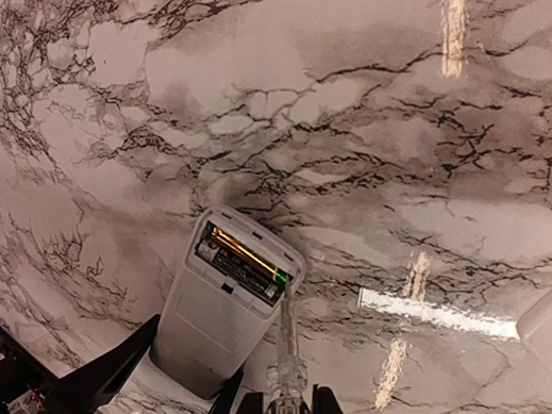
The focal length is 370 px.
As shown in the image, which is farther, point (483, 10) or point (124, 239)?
point (124, 239)

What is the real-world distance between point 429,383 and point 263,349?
0.306ft

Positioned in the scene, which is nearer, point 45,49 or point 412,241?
point 412,241

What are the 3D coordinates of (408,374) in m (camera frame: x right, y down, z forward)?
(0.066, 0.082, 0.160)

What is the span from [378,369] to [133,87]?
0.659 feet

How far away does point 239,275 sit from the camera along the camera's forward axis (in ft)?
0.55

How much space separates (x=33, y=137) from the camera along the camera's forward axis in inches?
10.06

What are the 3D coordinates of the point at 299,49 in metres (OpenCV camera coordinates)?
(0.010, -0.066, 0.144)

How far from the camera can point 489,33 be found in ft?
0.36

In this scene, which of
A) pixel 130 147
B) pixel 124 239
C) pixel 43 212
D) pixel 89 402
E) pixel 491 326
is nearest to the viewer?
pixel 491 326

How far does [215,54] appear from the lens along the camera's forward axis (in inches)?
6.38

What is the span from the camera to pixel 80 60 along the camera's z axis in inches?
8.12

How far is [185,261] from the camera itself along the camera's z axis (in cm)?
17.4

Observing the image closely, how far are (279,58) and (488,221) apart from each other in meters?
0.11

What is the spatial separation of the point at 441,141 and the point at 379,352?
104 mm

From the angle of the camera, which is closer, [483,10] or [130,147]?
[483,10]

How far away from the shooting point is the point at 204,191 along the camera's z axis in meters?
0.19

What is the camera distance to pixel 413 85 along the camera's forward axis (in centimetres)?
12.8

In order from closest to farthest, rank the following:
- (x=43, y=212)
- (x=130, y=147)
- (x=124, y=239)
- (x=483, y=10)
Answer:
(x=483, y=10), (x=130, y=147), (x=124, y=239), (x=43, y=212)

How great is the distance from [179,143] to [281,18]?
8.2 cm

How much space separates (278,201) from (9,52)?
291 millimetres

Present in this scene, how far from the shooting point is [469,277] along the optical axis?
13.6cm

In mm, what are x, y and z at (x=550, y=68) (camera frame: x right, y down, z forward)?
(100, -52, 102)
